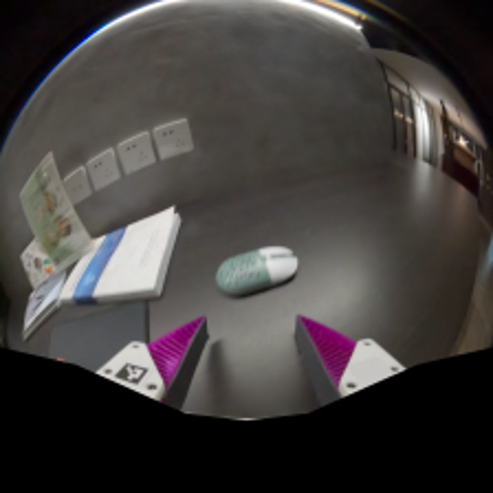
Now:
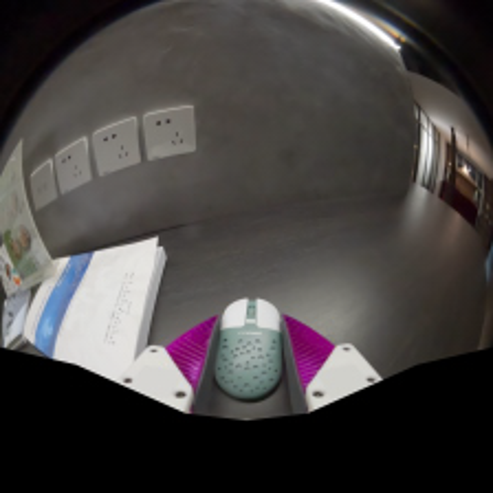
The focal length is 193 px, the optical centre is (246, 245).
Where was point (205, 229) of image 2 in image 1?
[207, 203]
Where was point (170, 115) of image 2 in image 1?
[172, 127]
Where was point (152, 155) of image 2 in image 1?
[164, 156]
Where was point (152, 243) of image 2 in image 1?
[170, 211]
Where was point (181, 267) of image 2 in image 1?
[191, 225]
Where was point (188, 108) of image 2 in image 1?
[184, 121]
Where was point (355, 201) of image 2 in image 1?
[330, 171]
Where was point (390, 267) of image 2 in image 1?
[348, 210]
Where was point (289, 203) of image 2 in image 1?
[270, 178]
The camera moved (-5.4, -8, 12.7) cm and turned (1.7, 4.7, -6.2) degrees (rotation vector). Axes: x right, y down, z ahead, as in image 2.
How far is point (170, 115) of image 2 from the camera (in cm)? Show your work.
Match in image 1: (172, 127)
Lens distortion: too large to triangulate
Depth by eye ≈ 24.7 cm
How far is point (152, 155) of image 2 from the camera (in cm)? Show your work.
Match in image 1: (164, 156)
Lens distortion: too large to triangulate
Depth by eye ≈ 27.8 cm
